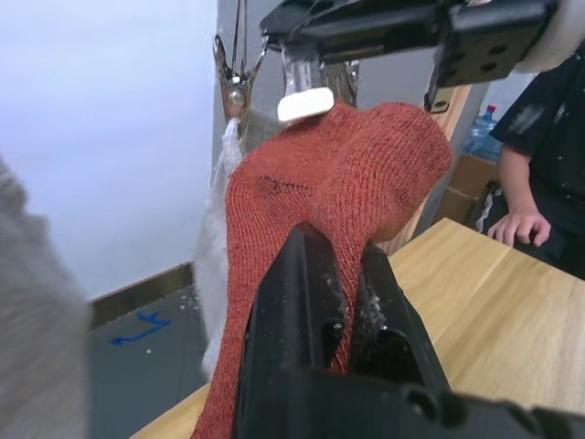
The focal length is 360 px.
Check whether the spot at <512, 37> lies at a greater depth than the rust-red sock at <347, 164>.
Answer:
yes
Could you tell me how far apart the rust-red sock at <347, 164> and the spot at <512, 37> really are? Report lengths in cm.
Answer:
roughly 11.4 cm
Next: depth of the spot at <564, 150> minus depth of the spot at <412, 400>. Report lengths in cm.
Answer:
roughly 78.2 cm
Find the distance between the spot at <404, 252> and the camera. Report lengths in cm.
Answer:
roughly 53.0 cm
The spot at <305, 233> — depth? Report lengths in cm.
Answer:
roughly 7.5 cm
